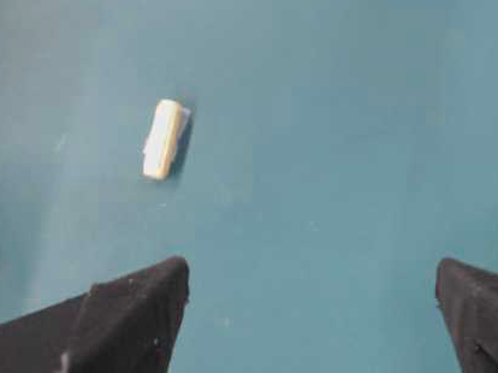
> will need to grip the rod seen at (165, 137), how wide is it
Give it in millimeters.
13 millimeters or so.
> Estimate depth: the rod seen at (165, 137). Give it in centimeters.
Looks like 23.6 centimeters.
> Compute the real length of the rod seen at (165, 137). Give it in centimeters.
I'd say 2.5 centimeters.
